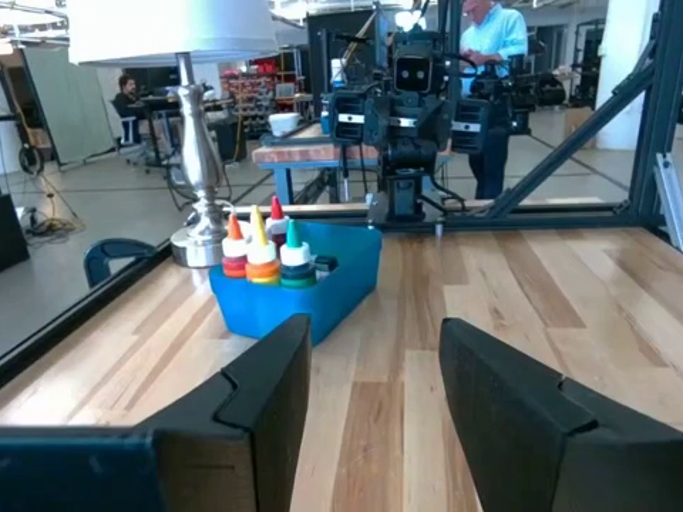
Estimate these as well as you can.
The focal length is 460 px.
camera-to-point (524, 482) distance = 7.1cm
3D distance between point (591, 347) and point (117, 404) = 41.9cm
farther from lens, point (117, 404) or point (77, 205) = point (77, 205)
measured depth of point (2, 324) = 242.7cm
